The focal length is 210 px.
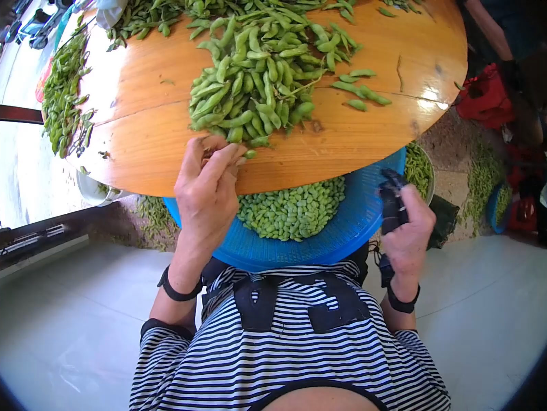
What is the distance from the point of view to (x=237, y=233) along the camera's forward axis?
37.8 cm

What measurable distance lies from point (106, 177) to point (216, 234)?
0.228m

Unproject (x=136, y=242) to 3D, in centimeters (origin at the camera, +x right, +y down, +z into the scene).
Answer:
(-80.6, 23.0, 103.4)

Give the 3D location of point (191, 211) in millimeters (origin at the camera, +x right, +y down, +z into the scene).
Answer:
(-82, 6, 199)

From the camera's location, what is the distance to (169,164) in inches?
10.21

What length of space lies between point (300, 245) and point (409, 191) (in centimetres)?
22.1

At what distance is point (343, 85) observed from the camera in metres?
0.230

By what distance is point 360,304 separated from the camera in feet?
0.781

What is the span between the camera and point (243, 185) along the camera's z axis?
26.5cm

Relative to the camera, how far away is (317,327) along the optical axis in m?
0.220

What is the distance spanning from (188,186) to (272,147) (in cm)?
11.5

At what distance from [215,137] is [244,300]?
0.198 meters

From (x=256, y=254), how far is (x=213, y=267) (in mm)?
122

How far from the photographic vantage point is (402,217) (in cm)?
22.2

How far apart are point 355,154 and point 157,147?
26.9 cm

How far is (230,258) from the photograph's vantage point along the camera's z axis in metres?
0.327

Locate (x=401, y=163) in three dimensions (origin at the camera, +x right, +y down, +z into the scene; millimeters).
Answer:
(218, -68, 304)

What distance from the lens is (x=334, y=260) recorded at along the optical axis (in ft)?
1.070
